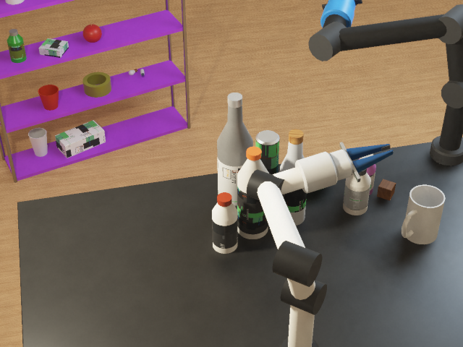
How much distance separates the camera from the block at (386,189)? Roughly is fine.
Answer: Approx. 1.9 m.
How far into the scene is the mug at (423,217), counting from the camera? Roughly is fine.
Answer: Approx. 1.7 m.
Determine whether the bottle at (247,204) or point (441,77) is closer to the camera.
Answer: The bottle at (247,204).
